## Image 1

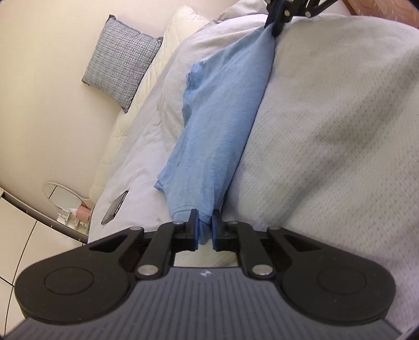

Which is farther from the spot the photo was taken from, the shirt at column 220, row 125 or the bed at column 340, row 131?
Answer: The shirt.
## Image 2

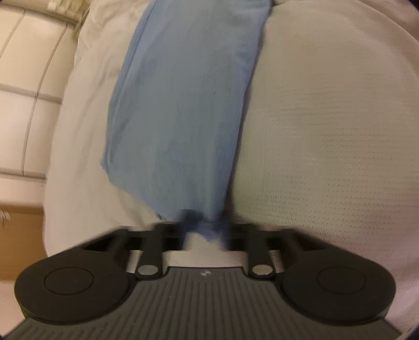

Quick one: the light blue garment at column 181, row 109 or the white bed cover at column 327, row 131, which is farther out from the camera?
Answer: The light blue garment.
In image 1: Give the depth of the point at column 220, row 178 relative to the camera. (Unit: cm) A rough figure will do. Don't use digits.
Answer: Fifteen centimetres.
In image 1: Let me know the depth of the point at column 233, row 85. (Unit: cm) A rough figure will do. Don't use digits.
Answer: Nineteen centimetres.
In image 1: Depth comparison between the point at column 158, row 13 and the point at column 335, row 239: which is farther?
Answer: The point at column 158, row 13.
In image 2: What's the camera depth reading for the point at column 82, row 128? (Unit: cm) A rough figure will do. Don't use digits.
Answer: Forty-eight centimetres.
